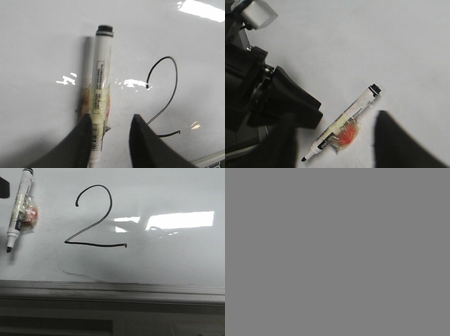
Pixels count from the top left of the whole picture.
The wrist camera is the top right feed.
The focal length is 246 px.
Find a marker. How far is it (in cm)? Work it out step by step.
Location: (348, 118)
Endpoints: (302, 161), (378, 86)
Span in the image = √((378 − 302)² + (161 − 86)²) = 107 px
True span ≈ 14.0 cm
Depth = focal length × true span ÷ span in the image = 246 × 14.0 ÷ 107 = 32.2 cm
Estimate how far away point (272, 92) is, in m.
0.250
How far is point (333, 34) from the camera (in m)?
0.422
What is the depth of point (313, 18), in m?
0.478
